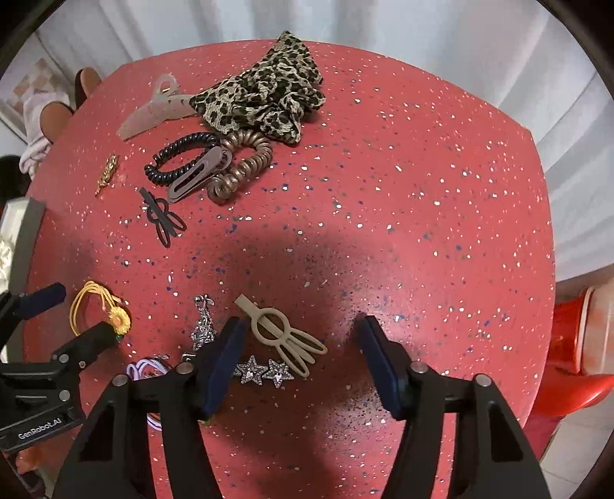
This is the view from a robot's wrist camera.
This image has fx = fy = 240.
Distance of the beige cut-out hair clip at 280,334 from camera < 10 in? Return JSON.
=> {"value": true}
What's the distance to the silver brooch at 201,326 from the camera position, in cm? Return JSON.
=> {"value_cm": 12.6}
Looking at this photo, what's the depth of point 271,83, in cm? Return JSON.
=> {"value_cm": 13.0}
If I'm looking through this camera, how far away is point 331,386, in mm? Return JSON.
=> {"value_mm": 120}
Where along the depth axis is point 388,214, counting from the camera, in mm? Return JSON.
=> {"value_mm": 144}
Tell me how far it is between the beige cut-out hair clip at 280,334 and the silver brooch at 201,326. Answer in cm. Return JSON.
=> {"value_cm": 4.7}
